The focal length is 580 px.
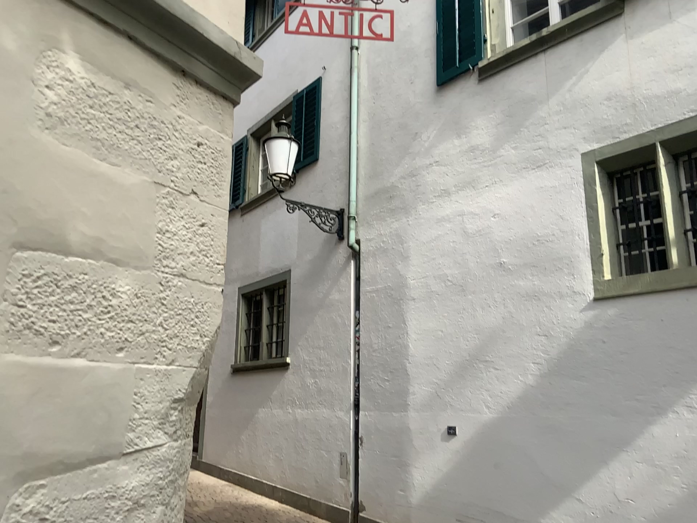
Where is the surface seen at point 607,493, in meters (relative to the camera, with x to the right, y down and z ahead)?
(2.01, 1.76, 4.41)

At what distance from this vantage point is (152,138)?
1.90 meters

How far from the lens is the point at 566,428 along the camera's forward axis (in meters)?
4.74

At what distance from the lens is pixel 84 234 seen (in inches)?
65.0

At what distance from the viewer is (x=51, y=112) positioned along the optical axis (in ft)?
5.28

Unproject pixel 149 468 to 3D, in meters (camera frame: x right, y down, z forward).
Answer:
(-0.58, 0.63, 1.75)

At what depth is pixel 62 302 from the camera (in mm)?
1578

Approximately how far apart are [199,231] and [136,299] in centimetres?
36

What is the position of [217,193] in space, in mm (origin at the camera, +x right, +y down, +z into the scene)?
(-460, -251, 2129)

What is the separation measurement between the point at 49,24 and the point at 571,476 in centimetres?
469

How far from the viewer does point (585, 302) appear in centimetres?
476

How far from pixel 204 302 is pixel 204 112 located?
699 mm

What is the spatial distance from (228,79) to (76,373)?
4.02 feet

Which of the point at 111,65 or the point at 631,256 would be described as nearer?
the point at 111,65

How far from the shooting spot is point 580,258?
4.82m

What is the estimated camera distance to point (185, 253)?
1959mm

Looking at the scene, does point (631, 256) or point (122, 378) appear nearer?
point (122, 378)

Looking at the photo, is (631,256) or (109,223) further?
(631,256)

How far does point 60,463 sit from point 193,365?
50cm

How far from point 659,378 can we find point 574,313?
2.67ft

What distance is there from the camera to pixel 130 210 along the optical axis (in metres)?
1.79
